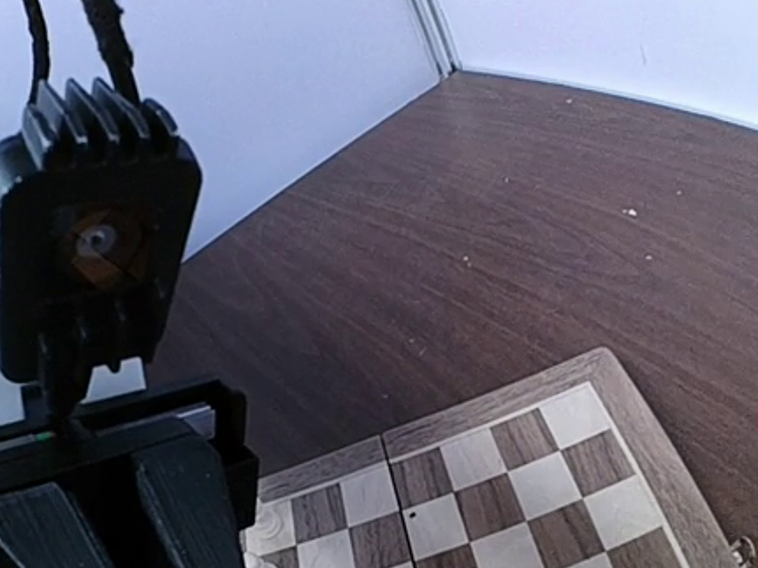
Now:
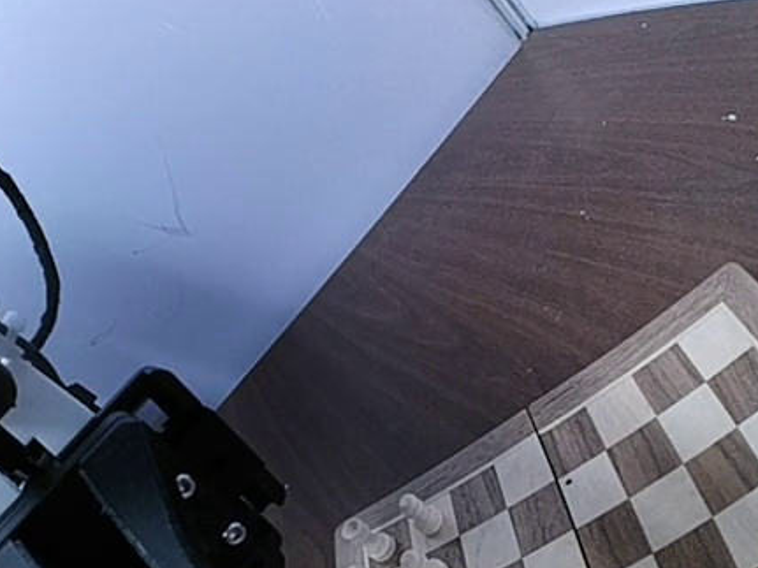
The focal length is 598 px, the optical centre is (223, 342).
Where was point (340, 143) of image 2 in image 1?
[238, 125]
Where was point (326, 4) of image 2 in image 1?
out of view
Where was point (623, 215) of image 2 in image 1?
[506, 272]
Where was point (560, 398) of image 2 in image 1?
[415, 432]
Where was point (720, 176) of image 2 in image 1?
[608, 263]
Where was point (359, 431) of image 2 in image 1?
hidden
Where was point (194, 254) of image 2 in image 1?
hidden
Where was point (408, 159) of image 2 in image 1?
[299, 157]
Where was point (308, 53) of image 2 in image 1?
[234, 30]
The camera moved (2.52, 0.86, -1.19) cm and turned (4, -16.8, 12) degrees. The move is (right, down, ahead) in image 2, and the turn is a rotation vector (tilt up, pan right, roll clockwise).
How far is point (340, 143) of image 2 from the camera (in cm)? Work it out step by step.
Match in image 1: (238, 125)
Lens distortion: too large to triangulate
Depth ≈ 66.8 cm
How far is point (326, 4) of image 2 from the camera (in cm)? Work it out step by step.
Match in image 1: out of view, so can't triangulate
Depth ≈ 61.8 cm
